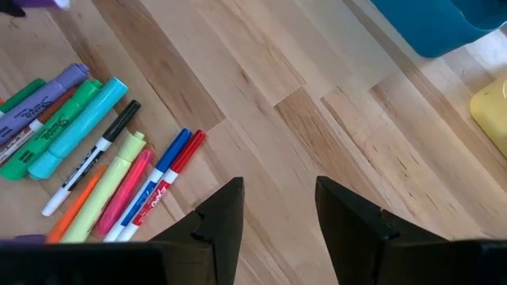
Input: What lateral direction should the gripper take to approach the red marker @ (x=194, y=143)?
Output: Left.
Input: If the robot picked up the yellow marker @ (x=78, y=232), which horizontal direction would it need to carry it to reach the red marker @ (x=194, y=143)?
Output: Right.
Input: left or right: which way does the red marker @ (x=194, y=143) go to reach the blue bin @ (x=439, y=24)?
Output: Right.
Input: Is the purple marker @ (x=25, y=112) to be moved right or left in the image to line up with the gripper, which stays still?
Output: Right.
Input: If the robot picked up the blue bin @ (x=439, y=24), which way would it have to carry it in the image to reach the purple marker @ (x=25, y=112), down or up?
Output: Down.
Input: in the picture, is the red marker @ (x=194, y=143) down or up relative to the blue bin @ (x=439, y=24)?
Output: Down.
Input: Does 20cm of forward motion undershoot the red marker @ (x=194, y=143), in terms of where the gripper's fingertips end up?
Output: Nope.
